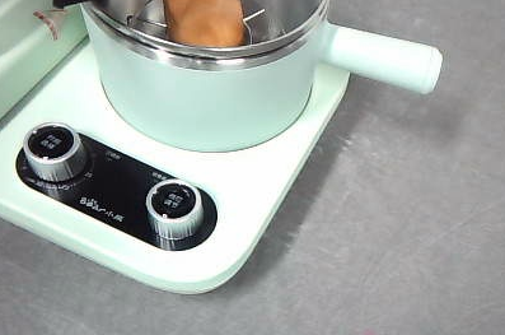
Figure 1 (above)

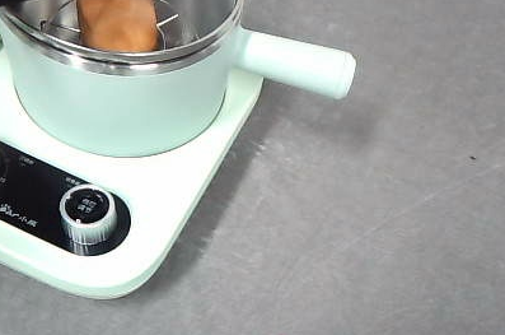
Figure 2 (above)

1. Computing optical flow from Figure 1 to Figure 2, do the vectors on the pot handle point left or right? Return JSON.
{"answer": "left"}
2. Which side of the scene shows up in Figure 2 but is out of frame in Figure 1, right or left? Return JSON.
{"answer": "right"}
